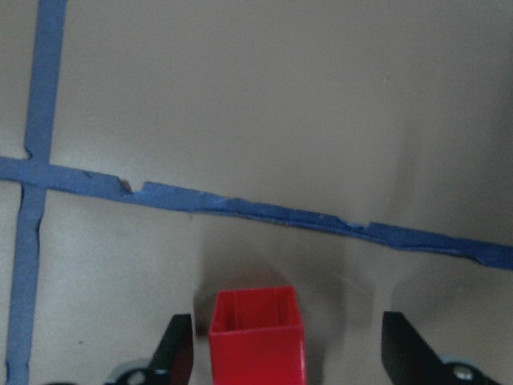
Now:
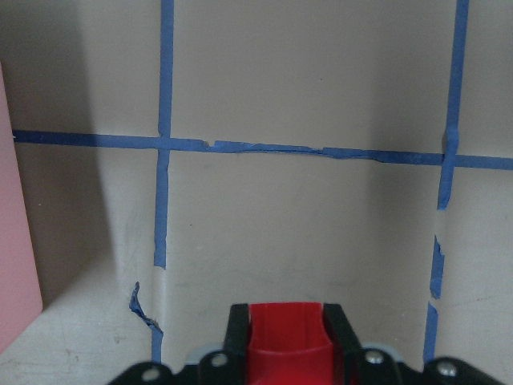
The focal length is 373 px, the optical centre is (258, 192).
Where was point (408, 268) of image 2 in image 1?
out of view
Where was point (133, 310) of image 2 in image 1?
out of view
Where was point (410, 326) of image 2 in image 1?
out of view
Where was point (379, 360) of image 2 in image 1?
on the gripper
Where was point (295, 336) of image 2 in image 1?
moved
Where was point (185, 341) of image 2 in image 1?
out of view
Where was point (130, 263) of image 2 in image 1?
out of view
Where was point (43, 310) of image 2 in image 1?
out of view
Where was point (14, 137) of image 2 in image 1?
out of view
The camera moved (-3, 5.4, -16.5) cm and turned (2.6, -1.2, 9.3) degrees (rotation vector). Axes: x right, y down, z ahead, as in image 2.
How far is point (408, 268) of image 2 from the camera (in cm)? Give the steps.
Match in image 1: out of view, so can't triangulate
Depth by eye ≈ 32.5 cm
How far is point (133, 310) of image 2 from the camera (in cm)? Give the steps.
Match in image 1: out of view, so can't triangulate
Depth by eye ≈ 32.4 cm
